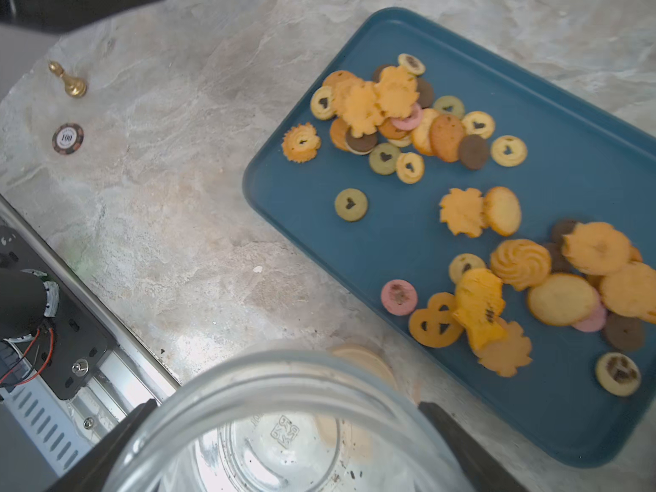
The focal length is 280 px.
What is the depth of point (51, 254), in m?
0.328
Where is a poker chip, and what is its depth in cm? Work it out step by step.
Pixel: (68, 136)
Edges: (67, 123), (67, 154)
Size in pixels = 154 − 123 = 31 px
Actual size ≈ 4.0 cm
Distance from the camera = focal length × actual size ÷ size in pixels = 280 × 4.0 ÷ 31 = 36.1 cm
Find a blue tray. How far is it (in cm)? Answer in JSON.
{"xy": [599, 171], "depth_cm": 26.4}
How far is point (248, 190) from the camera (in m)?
0.303
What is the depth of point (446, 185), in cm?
28.0
